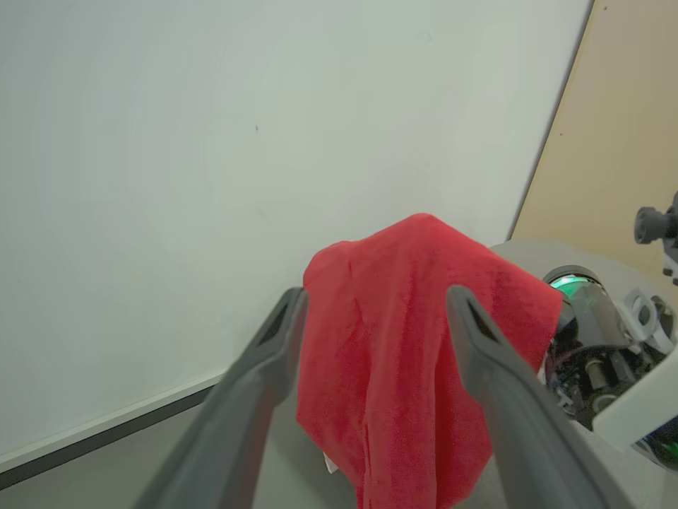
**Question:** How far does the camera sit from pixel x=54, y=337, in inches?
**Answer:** It's about 21.4 in away.

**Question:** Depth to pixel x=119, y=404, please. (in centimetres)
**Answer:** It's about 65.4 cm away.

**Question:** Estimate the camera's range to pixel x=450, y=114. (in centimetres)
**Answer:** Estimated at 98.6 cm.

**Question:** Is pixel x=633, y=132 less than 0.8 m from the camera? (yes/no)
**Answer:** no

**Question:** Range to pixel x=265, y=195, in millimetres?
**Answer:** 700 mm, roughly.

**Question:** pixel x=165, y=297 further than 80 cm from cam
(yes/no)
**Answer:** no

